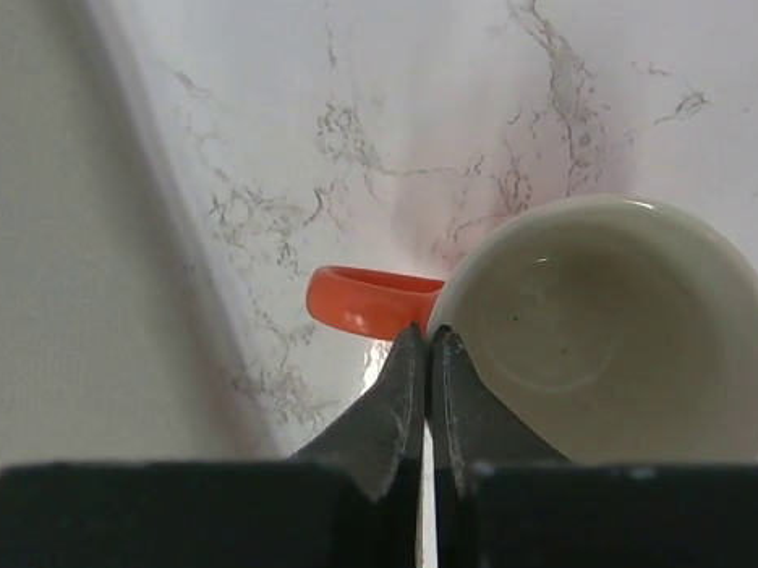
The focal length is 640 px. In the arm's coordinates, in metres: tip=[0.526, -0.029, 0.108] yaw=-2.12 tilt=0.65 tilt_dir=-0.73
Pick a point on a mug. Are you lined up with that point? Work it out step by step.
Mug: at (609, 316)
Spot straight below the gripper: (398, 258)
Offset right in the image ≈ 0.061 m
Offset up in the image ≈ -0.008 m
Image right, in the arm's axes = (cos(yaw), sin(yaw)) = (cos(-2.12), sin(-2.12)) = (-0.522, -0.853)
Image up, in the arm's axes = (-sin(yaw), cos(yaw)) = (0.853, -0.522)
Move = offset right × image right + offset up × image up = 0.061 × (-0.522, -0.853) + (-0.008) × (0.853, -0.522) = (-0.039, -0.048) m
New position = tip + move = (0.526, -0.029) + (-0.039, -0.048) = (0.487, -0.077) m
Distance to move = √((-0.039)² + (-0.048)²) = 0.062 m
Lined up (within 0.02 m)? 0.062 ≥ 0.02, so no
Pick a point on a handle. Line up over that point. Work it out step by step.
Handle: at (365, 303)
Spot straight below the gripper: (398, 258)
Offset right in the image ≈ -0.014 m
Offset up in the image ≈ 0.002 m
Image right, in the arm's axes = (cos(yaw), sin(yaw)) = (cos(-2.12), sin(-2.12)) = (-0.522, -0.853)
Image up, in the arm's axes = (-sin(yaw), cos(yaw)) = (0.853, -0.522)
Move = offset right × image right + offset up × image up = -0.014 × (-0.522, -0.853) + 0.002 × (0.853, -0.522) = (0.009, 0.011) m
New position = tip + move = (0.526, -0.029) + (0.009, 0.011) = (0.535, -0.018) m
Distance to move = √(0.009² + 0.011²) = 0.014 m
Lined up before the move (within 0.02 m)? 0.014 < 0.02, so yes
